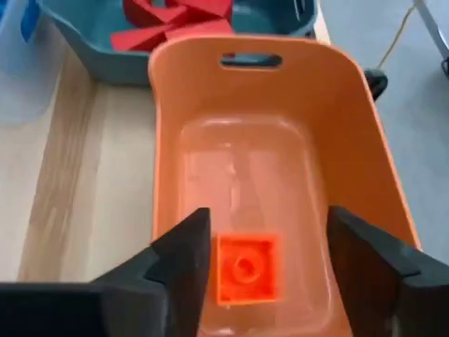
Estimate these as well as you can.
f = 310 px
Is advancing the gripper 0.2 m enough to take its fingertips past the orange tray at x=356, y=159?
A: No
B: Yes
B
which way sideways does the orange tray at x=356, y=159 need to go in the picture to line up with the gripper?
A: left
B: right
A
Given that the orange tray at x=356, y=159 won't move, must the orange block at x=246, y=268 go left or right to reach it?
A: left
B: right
B
